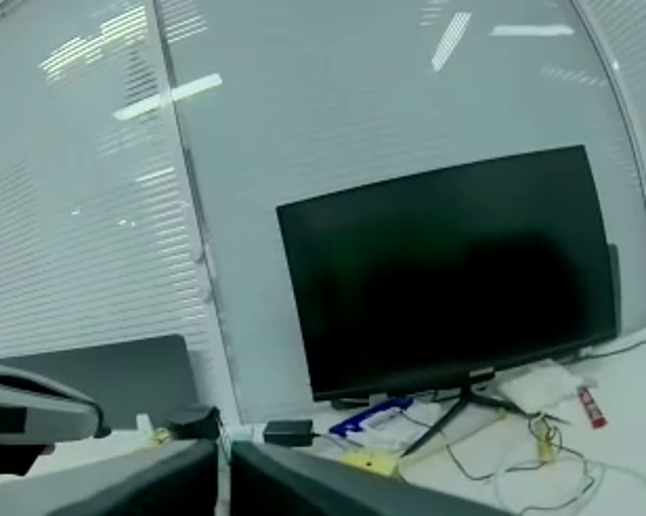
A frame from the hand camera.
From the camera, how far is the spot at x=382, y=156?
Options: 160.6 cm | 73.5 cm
73.5 cm
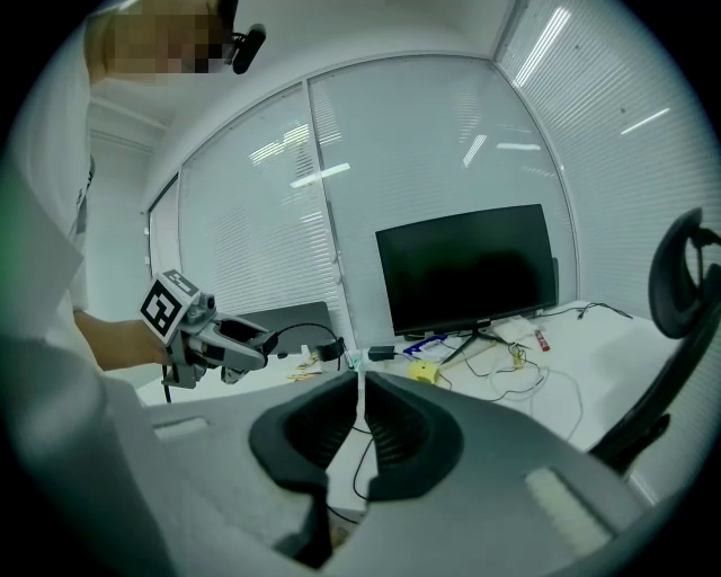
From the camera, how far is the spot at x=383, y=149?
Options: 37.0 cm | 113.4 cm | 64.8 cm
64.8 cm
